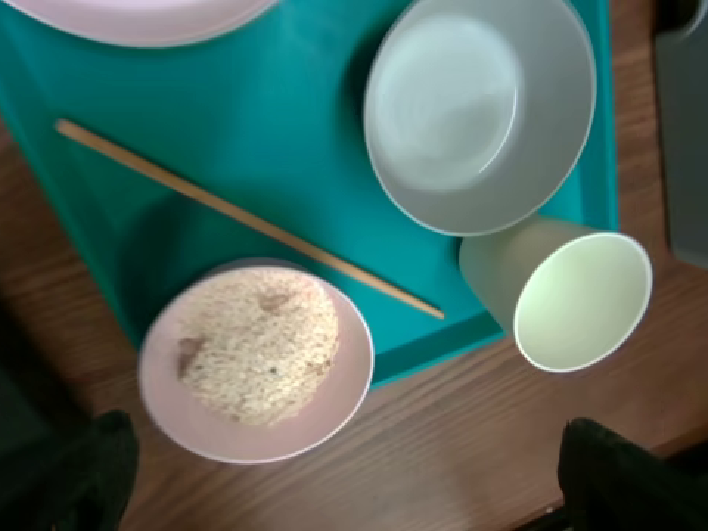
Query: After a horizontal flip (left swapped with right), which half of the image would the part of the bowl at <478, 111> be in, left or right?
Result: left
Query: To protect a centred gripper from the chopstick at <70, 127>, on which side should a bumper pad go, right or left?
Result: left
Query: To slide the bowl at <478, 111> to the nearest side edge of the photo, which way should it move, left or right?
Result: right
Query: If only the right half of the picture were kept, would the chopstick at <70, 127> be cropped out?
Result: yes
